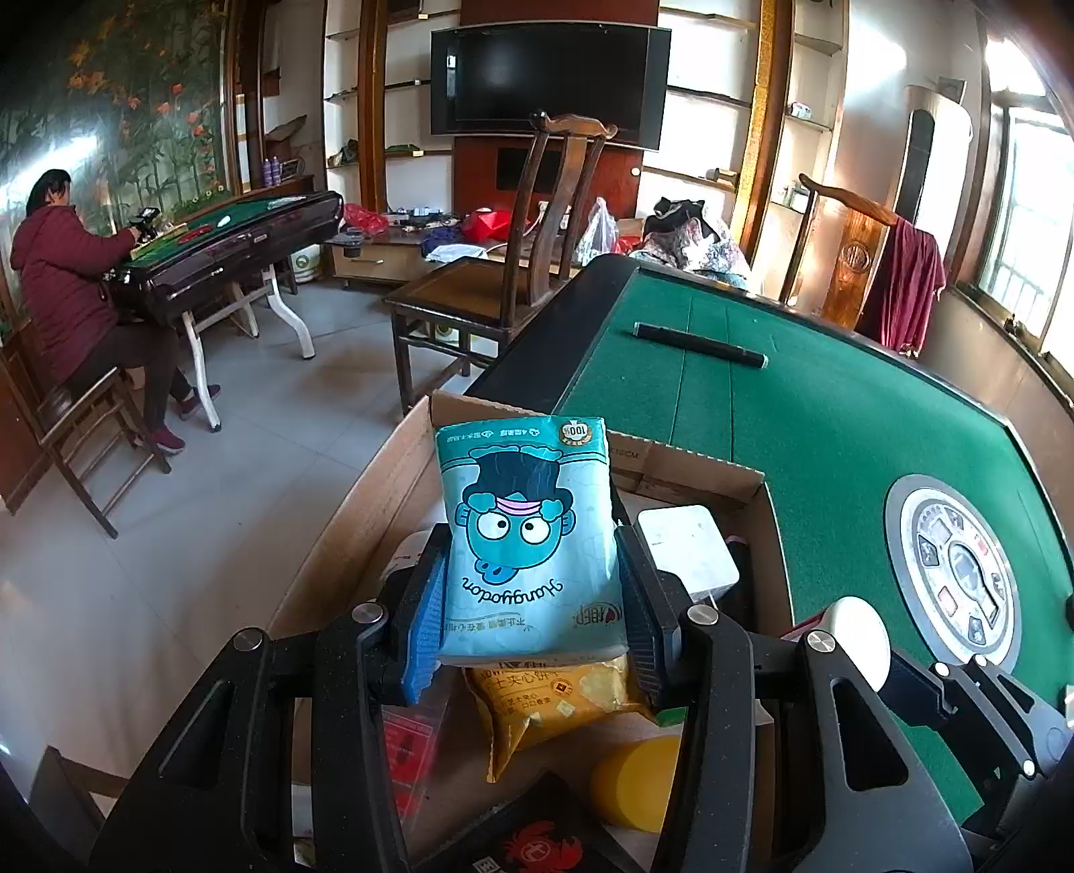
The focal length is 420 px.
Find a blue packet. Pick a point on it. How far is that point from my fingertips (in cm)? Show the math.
Where the fingertips would meet: pixel (530, 547), depth ≈ 13.1 cm
Blue packet: pixel (531, 592), depth ≈ 9.5 cm
Forward = object depth - fingertip depth = 9.5 - 13.1 = -3.6 cm
Right of the fingertips ≈ 0.0 cm
Down from the fingertips ≈ 0.2 cm
Straight-line distance = √(forward² + right² + down²) = √((-3.6)² + 0.0² + 0.2²) = 3.6 cm
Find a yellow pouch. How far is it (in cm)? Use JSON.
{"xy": [527, 707], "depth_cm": 11.5}
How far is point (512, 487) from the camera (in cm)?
11.2
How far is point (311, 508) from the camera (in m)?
1.112
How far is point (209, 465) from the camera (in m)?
1.186
